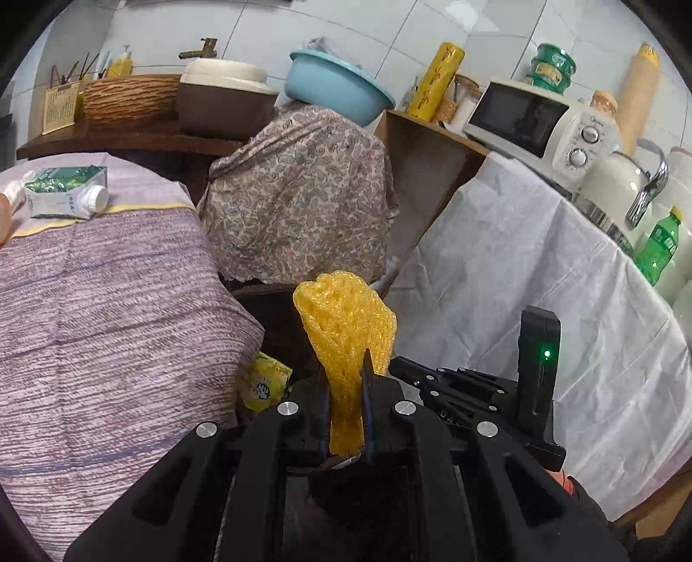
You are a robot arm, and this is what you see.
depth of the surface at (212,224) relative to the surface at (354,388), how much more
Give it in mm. about 500 mm
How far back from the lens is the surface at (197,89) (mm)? about 364 mm
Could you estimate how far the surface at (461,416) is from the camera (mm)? about 144 mm
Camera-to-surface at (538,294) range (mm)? about 369 mm
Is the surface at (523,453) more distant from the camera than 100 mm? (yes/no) no
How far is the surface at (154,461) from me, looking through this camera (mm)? about 90 mm
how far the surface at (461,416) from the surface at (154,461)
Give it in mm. about 183 mm
